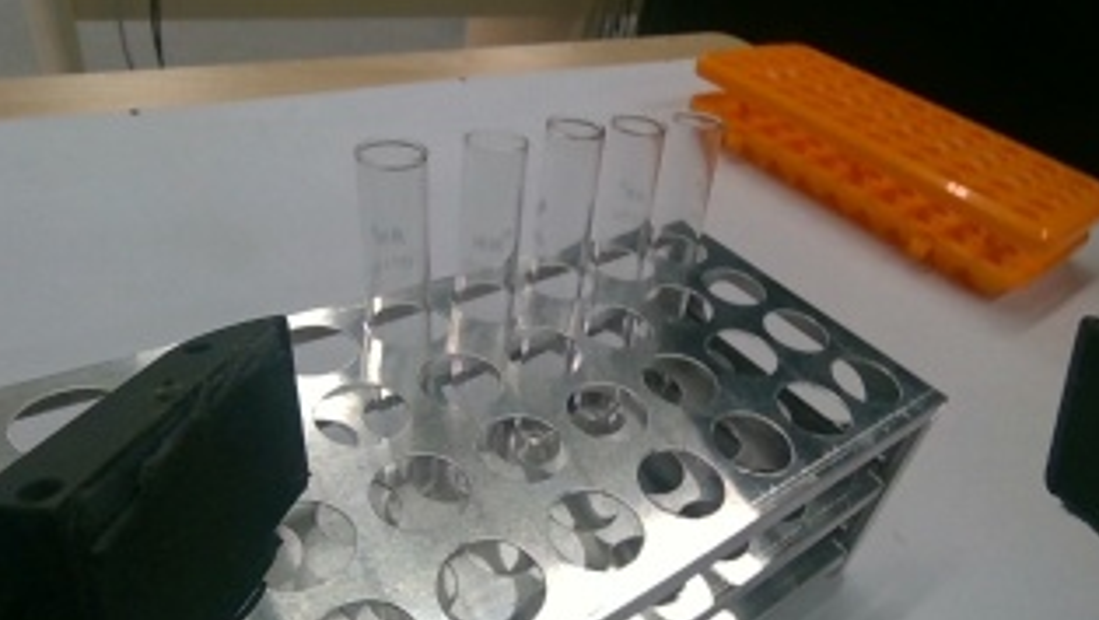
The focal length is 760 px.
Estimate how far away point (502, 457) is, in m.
0.154
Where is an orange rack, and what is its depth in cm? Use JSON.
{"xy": [988, 211], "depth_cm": 38.7}
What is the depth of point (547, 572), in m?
0.136
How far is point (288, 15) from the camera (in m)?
1.547
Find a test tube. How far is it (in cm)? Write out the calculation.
Pixel: (694, 127)
Edge pixels: (670, 262), (698, 114)
Apparent size = sqrt((698 - 670)^2 + (262 - 114)^2) = 151 px
Actual size ≈ 4.4 cm
Depth = focal length * actual size / apparent size = 760 * 4.4 / 151 = 22.1 cm
